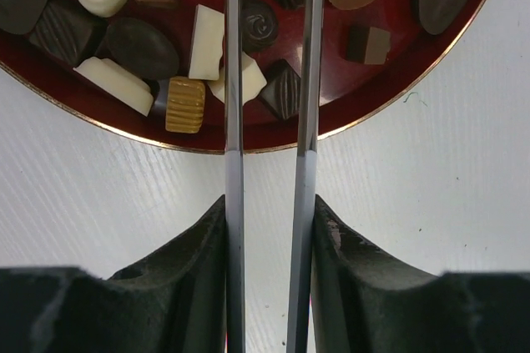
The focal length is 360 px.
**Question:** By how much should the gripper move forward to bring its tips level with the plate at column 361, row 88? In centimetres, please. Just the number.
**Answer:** 8.8

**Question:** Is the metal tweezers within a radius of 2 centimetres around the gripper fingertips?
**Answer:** Nope

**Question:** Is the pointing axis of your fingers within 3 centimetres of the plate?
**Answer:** Nope

